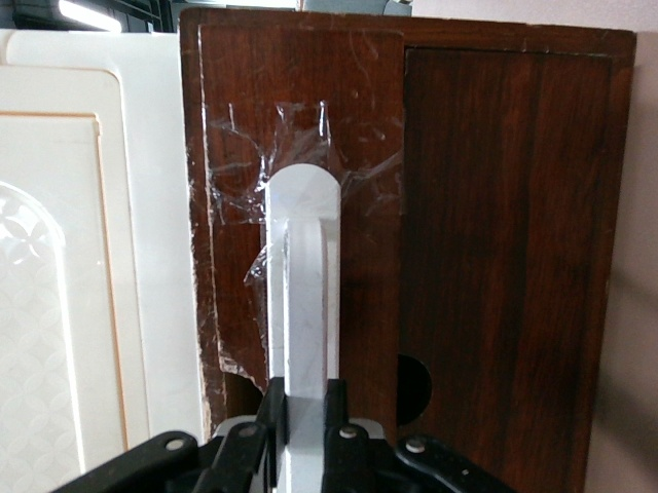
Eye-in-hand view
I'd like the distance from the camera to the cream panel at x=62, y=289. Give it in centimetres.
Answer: ~18.9 cm.
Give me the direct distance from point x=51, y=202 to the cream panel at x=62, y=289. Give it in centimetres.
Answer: ~4.1 cm.
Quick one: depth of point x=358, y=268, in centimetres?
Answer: ~17.5 cm.
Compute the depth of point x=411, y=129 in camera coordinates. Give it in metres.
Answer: ~0.177 m.
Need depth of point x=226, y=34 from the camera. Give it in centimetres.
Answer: ~15.5 cm.
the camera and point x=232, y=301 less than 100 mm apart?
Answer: No.
